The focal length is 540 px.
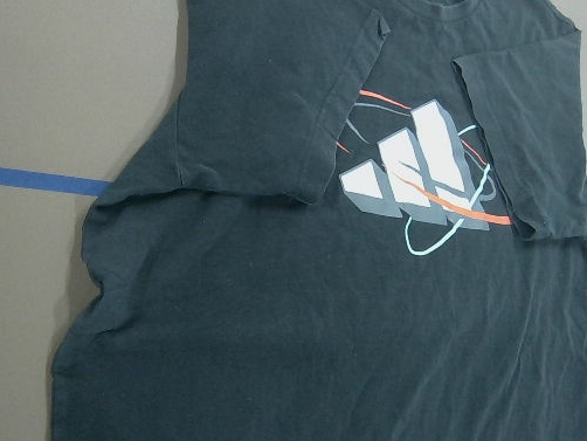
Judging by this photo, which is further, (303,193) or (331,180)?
(331,180)

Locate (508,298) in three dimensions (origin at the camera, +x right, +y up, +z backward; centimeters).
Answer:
(19.7, -7.2, -49.5)

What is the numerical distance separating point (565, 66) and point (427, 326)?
14.06 inches

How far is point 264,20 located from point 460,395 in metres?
0.338

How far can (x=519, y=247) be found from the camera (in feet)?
1.688

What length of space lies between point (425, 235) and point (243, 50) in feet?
0.686

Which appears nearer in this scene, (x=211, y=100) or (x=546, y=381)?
(x=211, y=100)

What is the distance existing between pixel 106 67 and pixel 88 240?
4.40 inches

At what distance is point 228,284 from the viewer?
361mm

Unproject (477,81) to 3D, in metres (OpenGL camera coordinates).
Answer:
(0.176, 0.133, -0.521)

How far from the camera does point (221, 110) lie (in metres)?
0.376

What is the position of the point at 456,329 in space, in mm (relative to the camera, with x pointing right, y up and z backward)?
(138, -92, -457)

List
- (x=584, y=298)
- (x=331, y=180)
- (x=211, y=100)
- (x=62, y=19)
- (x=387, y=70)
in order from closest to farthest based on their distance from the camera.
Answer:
(x=62, y=19) → (x=211, y=100) → (x=331, y=180) → (x=387, y=70) → (x=584, y=298)

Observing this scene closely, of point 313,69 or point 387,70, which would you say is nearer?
point 313,69

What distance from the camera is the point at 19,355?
295 millimetres

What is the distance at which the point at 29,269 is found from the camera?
1.001ft

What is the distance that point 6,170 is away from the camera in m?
0.308

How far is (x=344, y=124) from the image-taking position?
17.00 inches

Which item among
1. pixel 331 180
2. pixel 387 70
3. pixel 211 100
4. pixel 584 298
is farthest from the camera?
pixel 584 298

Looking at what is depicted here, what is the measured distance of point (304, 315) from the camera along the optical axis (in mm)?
386

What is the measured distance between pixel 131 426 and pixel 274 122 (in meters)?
0.222

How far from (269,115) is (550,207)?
31.3cm

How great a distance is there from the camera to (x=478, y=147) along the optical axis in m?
0.511
